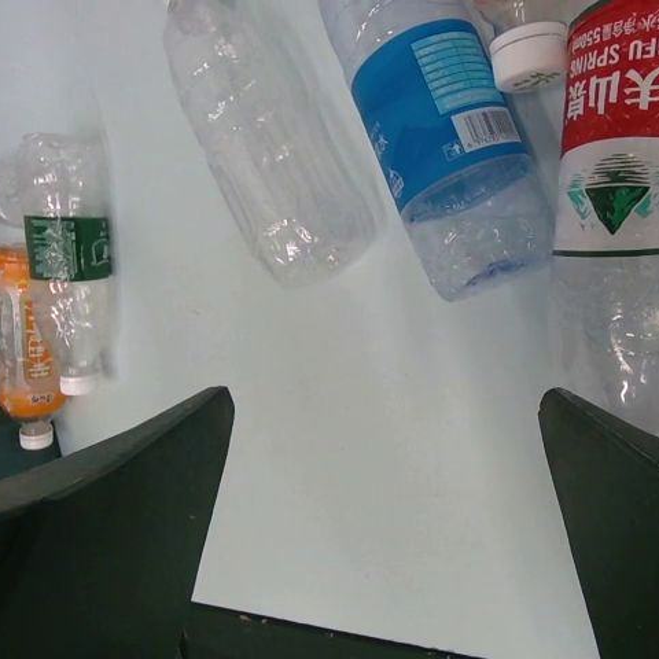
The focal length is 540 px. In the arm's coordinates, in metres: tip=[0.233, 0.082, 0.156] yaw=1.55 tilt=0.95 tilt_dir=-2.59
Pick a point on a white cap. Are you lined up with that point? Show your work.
White cap: at (527, 54)
Spot straight below the gripper: (561, 336)
Gap right in the image ≈ 0.001 m
Gap up in the image ≈ 0.116 m
Image right, in the arm's axes = (cos(yaw), sin(yaw)) = (cos(1.55), sin(1.55)) = (0.021, 1.000)
Image up, in the arm's axes = (-sin(yaw), cos(yaw)) = (-1.000, 0.021)
Move = gap right · image right + gap up · image up = 0.001 · (0.021, 1.000) + 0.116 · (-1.000, 0.021) = (-0.116, 0.003) m
Target = tip + move = (0.233, 0.082) + (-0.116, 0.003) = (0.117, 0.085) m
Distance to move = √((-0.116)² + 0.003²) = 0.116 m
Lined up (within 0.02 m)? 0.116 ≥ 0.02, so no
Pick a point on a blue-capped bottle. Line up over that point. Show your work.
Blue-capped bottle: at (457, 165)
Spot straight below the gripper: (561, 336)
Gap right in the image ≈ -0.022 m
Gap up in the image ≈ 0.075 m
Image right, in the arm's axes = (cos(yaw), sin(yaw)) = (cos(1.55), sin(1.55)) = (0.021, 1.000)
Image up, in the arm's axes = (-sin(yaw), cos(yaw)) = (-1.000, 0.021)
Move = gap right · image right + gap up · image up = -0.022 · (0.021, 1.000) + 0.075 · (-1.000, 0.021) = (-0.075, -0.020) m
Target = tip + move = (0.233, 0.082) + (-0.075, -0.020) = (0.158, 0.062) m
Distance to move = √((-0.075)² + (-0.020)²) = 0.078 m
Lined up before moving (within 0.02 m)? 0.078 ≥ 0.02, so no
